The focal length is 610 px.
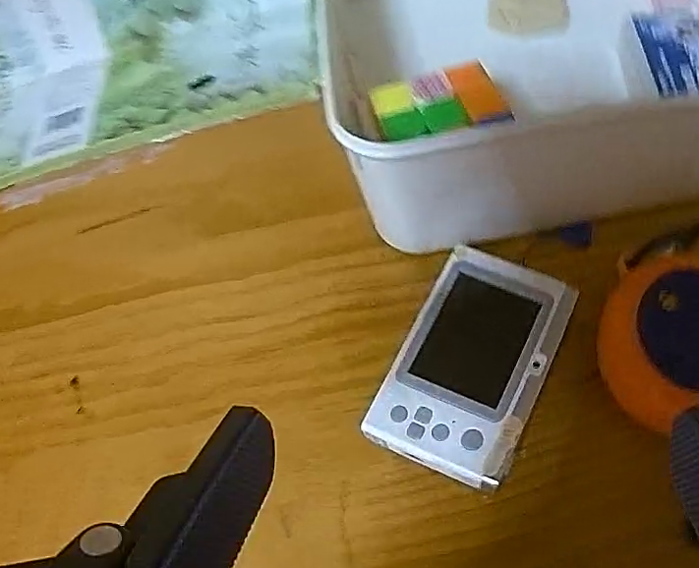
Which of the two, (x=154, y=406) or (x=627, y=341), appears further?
(x=154, y=406)

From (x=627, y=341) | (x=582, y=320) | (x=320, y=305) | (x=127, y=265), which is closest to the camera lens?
(x=627, y=341)

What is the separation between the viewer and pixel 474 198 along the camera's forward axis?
0.238 m

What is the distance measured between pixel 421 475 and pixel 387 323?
0.069m

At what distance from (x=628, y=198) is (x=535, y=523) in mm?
152

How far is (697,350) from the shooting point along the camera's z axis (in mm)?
200

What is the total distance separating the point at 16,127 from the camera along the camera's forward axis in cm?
39.3

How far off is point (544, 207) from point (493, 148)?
0.056 meters

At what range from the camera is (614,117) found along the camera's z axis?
197 millimetres

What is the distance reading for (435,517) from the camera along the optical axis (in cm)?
22.5

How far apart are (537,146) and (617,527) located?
153mm

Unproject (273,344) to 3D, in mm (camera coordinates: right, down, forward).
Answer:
(-35, 27, 274)

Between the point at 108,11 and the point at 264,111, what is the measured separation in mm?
161

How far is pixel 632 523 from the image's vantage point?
8.12 inches

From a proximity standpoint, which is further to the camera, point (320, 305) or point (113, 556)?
point (320, 305)

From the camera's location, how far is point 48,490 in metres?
0.257

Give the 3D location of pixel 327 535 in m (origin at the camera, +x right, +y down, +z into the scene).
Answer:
(-0.012, 0.101, 0.229)

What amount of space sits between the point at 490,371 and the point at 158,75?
303mm

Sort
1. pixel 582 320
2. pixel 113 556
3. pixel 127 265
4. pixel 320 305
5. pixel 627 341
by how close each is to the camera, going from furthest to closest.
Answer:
pixel 127 265 > pixel 320 305 > pixel 582 320 > pixel 627 341 > pixel 113 556

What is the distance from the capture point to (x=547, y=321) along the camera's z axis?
22.8cm

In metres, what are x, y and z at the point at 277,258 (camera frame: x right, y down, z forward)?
(-0.035, -0.012, 0.295)

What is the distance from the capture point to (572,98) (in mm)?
311
